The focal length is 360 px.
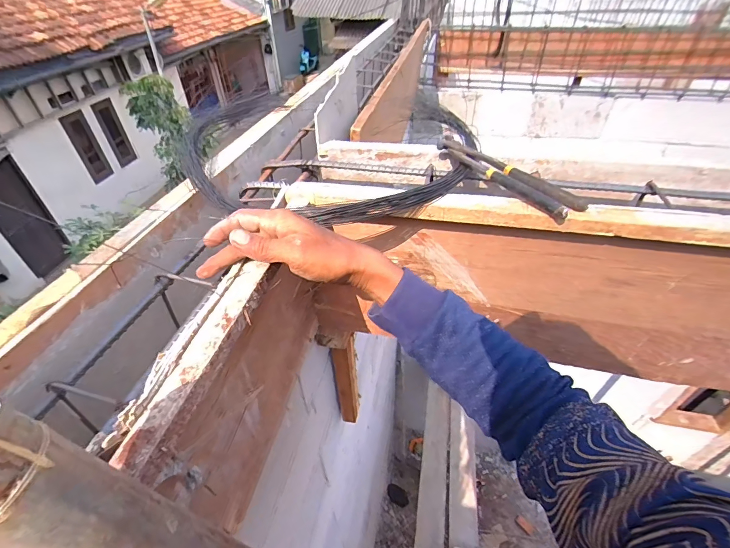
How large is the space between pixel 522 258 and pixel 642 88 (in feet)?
5.040

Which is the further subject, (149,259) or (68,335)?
(149,259)

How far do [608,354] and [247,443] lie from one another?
21.58 inches

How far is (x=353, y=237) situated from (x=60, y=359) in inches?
13.71

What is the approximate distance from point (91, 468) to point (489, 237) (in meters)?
0.447

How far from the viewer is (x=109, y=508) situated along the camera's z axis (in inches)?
7.10

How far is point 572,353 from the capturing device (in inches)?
23.17

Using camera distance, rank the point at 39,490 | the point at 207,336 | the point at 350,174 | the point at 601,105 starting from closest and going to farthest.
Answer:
1. the point at 39,490
2. the point at 207,336
3. the point at 350,174
4. the point at 601,105

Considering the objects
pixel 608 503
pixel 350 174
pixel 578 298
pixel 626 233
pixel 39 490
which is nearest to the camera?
pixel 39 490

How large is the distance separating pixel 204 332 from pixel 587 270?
46.8cm

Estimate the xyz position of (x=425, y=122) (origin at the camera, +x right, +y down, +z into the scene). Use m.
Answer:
(0.278, -0.696, 1.672)

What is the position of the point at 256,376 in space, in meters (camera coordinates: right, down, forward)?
(-0.132, 0.126, 0.445)

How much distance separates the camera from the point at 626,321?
0.533m

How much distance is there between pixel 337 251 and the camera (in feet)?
1.094

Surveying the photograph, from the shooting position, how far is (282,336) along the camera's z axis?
516mm

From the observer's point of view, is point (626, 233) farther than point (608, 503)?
Yes

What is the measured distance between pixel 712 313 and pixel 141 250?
728 millimetres

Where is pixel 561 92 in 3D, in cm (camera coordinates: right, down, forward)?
(83.5, -77.1, 155.1)

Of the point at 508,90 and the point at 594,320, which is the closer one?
the point at 594,320

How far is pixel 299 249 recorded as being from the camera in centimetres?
31.7

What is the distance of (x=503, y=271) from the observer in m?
0.517

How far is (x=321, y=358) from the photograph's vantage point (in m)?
0.751

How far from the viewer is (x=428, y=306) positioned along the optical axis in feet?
1.142
